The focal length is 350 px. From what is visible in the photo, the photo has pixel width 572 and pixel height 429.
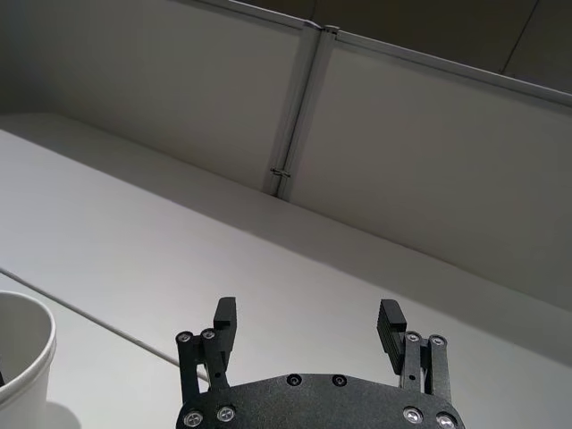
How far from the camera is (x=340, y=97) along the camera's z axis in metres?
0.714

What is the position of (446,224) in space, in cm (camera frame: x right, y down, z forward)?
(33.7, 2.0, 74.3)

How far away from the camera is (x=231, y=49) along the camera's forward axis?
2.447 feet

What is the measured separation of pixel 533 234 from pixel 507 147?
0.187m

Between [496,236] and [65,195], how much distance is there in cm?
83.2

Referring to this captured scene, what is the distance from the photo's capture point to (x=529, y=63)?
1862mm

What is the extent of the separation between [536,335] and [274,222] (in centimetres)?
51.4

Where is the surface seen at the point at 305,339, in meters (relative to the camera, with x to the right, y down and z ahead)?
(0.023, 0.162, 0.459)

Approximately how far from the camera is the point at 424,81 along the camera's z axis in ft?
2.146

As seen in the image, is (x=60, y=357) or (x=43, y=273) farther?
(x=43, y=273)

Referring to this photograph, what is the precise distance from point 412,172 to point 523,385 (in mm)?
412

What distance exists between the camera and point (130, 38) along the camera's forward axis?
0.807 m

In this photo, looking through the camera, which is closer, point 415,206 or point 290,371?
point 290,371

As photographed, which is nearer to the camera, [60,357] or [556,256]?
[60,357]

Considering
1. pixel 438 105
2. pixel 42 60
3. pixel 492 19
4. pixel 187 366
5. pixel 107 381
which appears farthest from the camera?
pixel 492 19

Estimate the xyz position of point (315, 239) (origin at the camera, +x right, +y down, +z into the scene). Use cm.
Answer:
(5.5, 4.8, 71.0)

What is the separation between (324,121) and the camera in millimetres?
743

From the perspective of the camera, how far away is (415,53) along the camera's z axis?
0.648 m

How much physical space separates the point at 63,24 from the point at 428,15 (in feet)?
6.076

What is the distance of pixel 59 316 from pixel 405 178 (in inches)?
25.10

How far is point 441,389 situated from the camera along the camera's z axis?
0.390 feet

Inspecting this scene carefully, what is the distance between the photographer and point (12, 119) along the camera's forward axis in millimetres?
840

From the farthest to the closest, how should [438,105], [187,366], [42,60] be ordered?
[42,60] → [438,105] → [187,366]
